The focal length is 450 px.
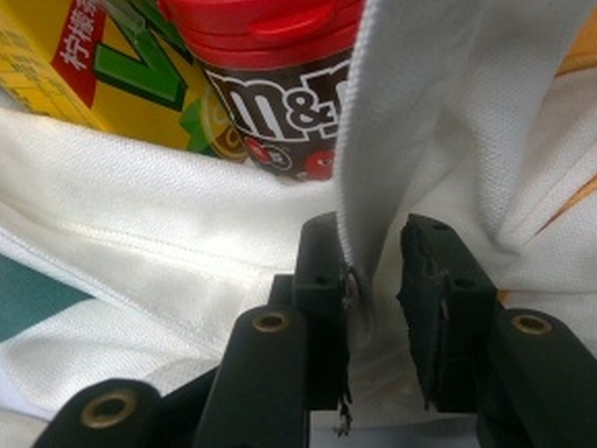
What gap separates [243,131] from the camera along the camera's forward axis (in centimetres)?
12.2

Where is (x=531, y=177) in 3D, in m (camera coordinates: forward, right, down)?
(0.103, 0.055, -0.011)

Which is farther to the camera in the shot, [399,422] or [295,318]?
[399,422]

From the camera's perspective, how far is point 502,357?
62 mm

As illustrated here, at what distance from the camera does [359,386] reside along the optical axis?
0.305 feet

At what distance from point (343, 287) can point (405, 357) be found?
0.029m

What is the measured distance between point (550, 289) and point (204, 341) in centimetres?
7.8

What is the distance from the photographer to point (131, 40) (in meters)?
0.130

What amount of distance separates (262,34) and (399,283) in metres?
0.059

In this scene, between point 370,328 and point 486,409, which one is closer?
point 486,409

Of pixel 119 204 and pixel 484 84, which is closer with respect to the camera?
pixel 484 84

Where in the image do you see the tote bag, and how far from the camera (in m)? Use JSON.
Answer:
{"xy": [96, 274], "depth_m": 0.119}

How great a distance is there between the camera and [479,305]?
6.9cm

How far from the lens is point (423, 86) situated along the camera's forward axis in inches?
2.70

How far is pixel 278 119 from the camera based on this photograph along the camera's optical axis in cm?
10.9

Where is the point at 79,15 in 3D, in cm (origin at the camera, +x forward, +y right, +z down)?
(11.7, -5.4, -5.2)

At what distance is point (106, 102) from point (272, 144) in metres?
0.048

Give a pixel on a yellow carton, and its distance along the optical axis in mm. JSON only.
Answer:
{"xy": [25, 38], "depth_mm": 110}

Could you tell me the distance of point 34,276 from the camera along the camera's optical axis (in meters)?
0.126
